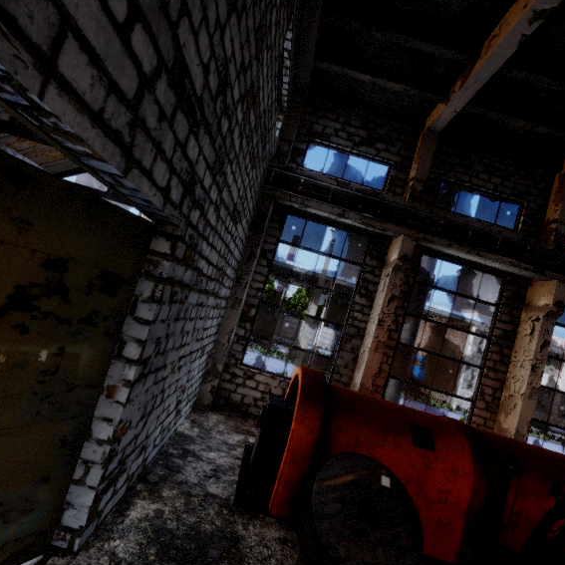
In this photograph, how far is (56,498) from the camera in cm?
338

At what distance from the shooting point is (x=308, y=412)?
5438mm

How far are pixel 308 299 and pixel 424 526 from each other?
51710 mm

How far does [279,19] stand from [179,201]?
14.0ft

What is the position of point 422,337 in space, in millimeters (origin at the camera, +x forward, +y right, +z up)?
(38542, 16736, -6607)

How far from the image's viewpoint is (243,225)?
8.04 meters

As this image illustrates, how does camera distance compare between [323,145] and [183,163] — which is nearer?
[183,163]

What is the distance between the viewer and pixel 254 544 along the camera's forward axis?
178 inches

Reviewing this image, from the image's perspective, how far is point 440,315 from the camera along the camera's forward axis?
99.4 ft

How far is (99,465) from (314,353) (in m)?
7.13

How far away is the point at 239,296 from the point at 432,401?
24.9 meters

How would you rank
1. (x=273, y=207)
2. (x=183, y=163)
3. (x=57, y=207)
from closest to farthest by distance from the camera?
(x=57, y=207), (x=183, y=163), (x=273, y=207)

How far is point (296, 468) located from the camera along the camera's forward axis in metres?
5.16

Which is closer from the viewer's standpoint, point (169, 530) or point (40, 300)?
point (40, 300)

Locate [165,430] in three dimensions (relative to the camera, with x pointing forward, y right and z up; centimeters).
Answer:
(611, -227, -290)

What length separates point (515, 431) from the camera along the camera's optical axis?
912 cm

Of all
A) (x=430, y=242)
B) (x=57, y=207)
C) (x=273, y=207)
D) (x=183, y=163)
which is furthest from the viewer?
(x=273, y=207)

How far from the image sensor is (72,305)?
3.13 meters

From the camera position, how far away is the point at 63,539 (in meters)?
3.43

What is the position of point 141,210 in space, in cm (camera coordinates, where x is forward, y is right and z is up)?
(322, -143, 73)

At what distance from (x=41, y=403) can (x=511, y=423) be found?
11.4 m

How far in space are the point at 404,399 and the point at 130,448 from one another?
24.9 metres

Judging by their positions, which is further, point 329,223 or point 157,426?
point 329,223
